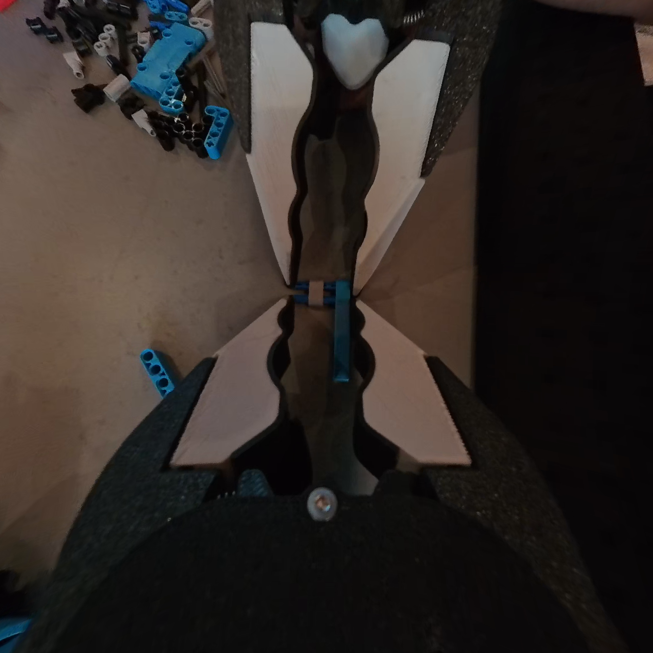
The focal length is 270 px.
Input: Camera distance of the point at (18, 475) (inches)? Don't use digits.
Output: Five inches
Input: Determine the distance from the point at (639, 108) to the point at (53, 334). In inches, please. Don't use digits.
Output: Fourteen inches
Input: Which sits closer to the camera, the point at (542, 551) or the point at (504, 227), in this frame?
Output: The point at (542, 551)
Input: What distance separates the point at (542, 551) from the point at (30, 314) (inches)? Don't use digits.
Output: Nine inches
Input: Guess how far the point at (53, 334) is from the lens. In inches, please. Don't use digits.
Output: Six inches
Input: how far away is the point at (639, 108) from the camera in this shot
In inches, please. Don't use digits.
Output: Seven inches
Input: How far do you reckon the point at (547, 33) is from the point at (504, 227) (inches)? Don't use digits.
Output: Six inches
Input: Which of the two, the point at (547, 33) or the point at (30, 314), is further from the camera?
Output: The point at (547, 33)
